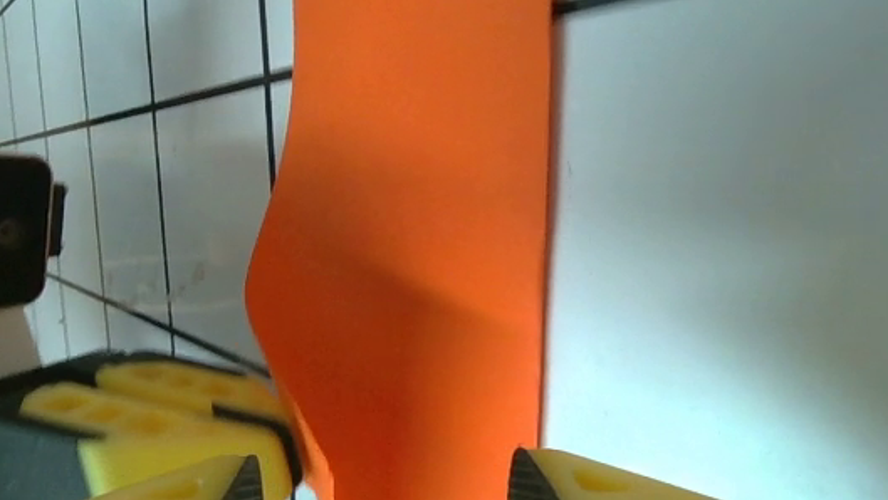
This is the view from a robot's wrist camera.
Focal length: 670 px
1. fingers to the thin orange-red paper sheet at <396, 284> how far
About 82 mm.
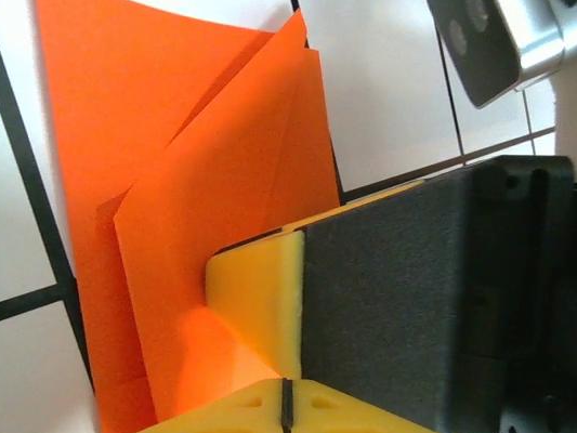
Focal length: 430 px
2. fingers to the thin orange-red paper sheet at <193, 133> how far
About 77 mm.
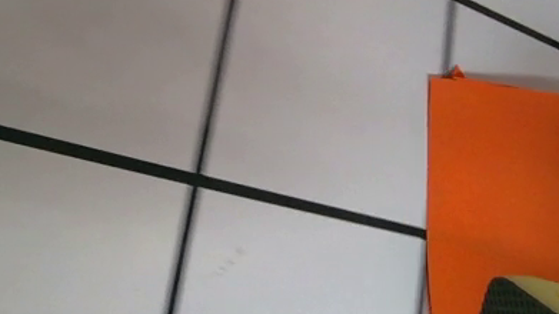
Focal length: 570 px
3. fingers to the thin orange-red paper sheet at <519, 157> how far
About 201 mm.
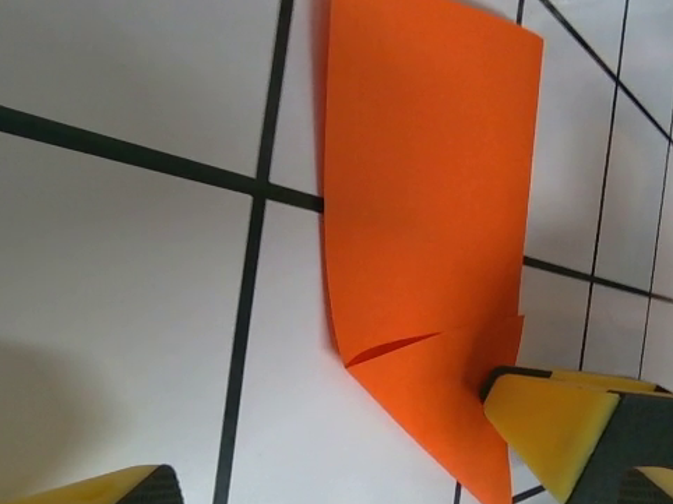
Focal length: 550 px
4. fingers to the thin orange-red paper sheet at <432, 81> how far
About 118 mm.
